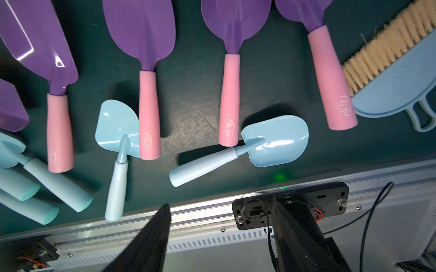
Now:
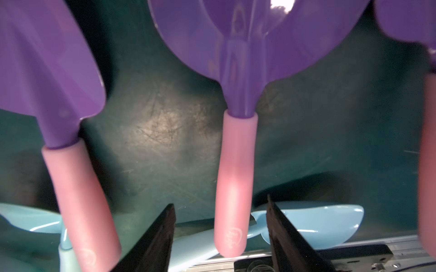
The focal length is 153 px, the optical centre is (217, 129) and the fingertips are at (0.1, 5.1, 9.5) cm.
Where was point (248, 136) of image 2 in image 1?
[236, 63]
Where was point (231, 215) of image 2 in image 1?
[228, 111]
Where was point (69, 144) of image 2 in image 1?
[150, 70]
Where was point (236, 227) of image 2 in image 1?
[231, 119]
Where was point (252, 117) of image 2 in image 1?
[237, 54]
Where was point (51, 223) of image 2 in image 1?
[115, 141]
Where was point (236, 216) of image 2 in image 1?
[231, 111]
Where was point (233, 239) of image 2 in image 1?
[229, 129]
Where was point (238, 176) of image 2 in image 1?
[232, 83]
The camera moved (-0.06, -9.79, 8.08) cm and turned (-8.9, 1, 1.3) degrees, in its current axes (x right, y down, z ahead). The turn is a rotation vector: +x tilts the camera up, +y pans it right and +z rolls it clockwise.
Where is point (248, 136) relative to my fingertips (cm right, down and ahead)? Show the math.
In image 1: (236, 63)
Lens distortion: small, but non-square pixels can throw off triangulation
Estimated depth ~ 7.7 cm
Right of the camera = (x - centre x) * depth / focal length = (248 - 217) * 7.7 / 153 = 1.6 cm
Down from the camera = (y - centre y) * depth / focal length = (136 - 129) * 7.7 / 153 = 0.4 cm
From the fingertips = (right, down, depth) - fingertips = (1.6, 0.4, 7.7) - (0.1, 5.1, 9.5) = (1.5, -4.7, -1.8) cm
Would the fingertips close on that exact spot? no
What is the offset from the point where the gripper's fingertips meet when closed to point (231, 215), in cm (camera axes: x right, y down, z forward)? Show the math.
In image 1: (228, 111)
Lens distortion: small
Without the rotation = (228, 111) rotated by (8.9, -1, -1.3) degrees = (225, 86)
Disparity in y = 86 - 215 = -129 px
Pixels from centre = 86 - 129 = -43 px
Depth = (focal length * move down - pixels from centre * move ahead) / disparity = (153 * (-9.79) - (-43) * 8.08) / (-129) = (-1497.87 - (-347.44)) / (-129) = -1150.43 / (-129) = 8.9 cm
Right of the camera ~ 0.8 cm
Down from the camera ~ 4.7 cm
From the fingertips = (right, down, depth) - fingertips = (0.8, 4.7, 8.9) - (0.1, 5.1, 9.5) = (0.7, -0.4, -0.6) cm
Would the fingertips close on that exact spot? yes
